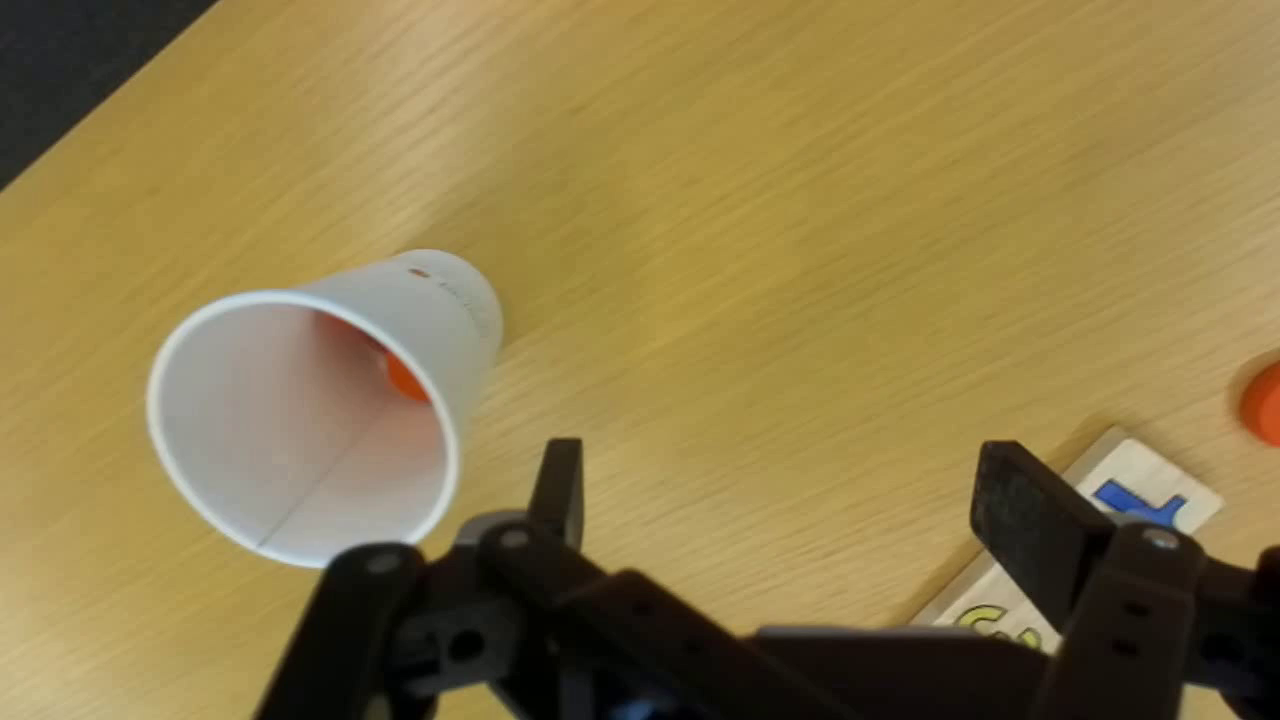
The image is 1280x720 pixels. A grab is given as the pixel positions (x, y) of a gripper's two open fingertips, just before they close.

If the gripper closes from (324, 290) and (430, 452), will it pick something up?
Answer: No

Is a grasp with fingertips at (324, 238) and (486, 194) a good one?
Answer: No

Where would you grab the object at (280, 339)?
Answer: [[286, 247], [461, 488]]

